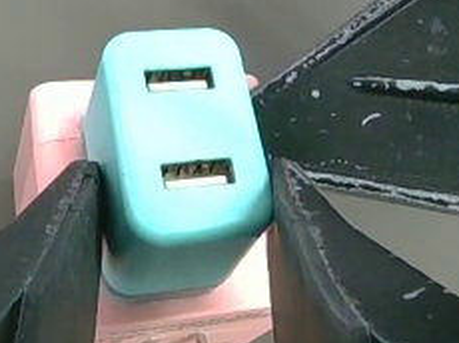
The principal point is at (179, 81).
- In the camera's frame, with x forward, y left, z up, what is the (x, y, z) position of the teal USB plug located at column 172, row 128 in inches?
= (5.2, 0.0, -0.3)
